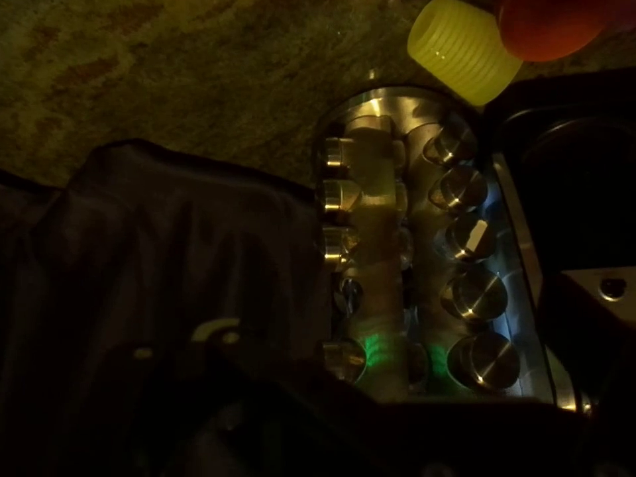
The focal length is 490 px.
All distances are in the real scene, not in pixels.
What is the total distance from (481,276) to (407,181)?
14.6 centimetres

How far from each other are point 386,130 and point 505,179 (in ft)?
0.444

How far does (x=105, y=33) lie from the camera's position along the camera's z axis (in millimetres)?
476

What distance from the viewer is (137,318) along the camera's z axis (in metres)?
0.678

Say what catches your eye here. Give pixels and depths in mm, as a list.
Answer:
- orange cup [544, 26]: 356 mm
- bottle lid [488, 361]: 373 mm
- yellow cup [462, 50]: 420 mm

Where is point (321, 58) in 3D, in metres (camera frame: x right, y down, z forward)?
(0.004, -0.184, 0.498)

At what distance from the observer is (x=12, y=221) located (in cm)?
73.3

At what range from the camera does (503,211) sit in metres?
0.496

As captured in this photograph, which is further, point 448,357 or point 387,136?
point 387,136

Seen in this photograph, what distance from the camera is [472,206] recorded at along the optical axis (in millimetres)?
456

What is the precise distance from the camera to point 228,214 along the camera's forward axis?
2.210 feet

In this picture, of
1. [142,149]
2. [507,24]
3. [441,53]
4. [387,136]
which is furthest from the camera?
[142,149]

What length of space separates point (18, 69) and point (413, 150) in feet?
1.401

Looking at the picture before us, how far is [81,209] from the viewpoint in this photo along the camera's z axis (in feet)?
2.190

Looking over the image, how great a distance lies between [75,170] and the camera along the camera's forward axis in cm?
65.3

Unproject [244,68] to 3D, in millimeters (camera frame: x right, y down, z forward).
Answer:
(-76, -178, 509)

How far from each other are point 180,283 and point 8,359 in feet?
0.900

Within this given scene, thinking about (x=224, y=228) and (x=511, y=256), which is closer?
(x=511, y=256)
